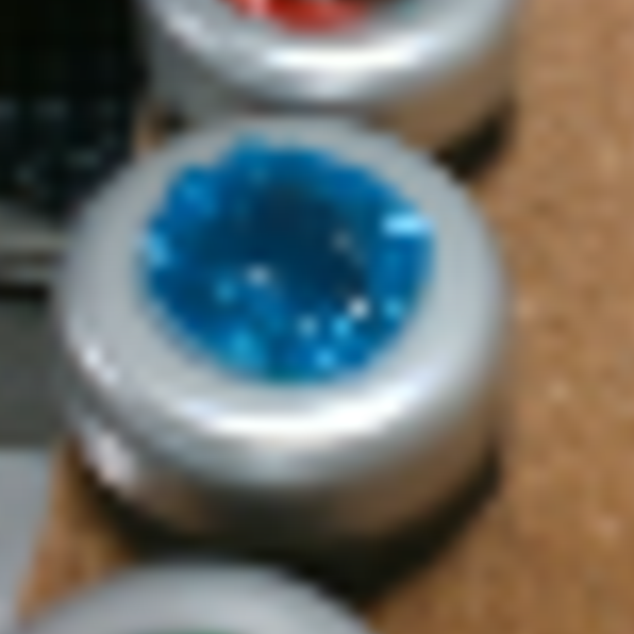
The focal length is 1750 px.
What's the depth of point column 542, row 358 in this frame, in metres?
Roughly 0.30 m.

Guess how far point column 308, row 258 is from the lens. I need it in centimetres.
I'd say 25 cm.

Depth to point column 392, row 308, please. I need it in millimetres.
Depth: 251 mm.

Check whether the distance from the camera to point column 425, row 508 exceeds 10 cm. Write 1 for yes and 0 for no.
1

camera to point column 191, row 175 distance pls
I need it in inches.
Looks like 10 in.

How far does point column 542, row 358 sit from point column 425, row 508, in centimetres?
About 5 cm.

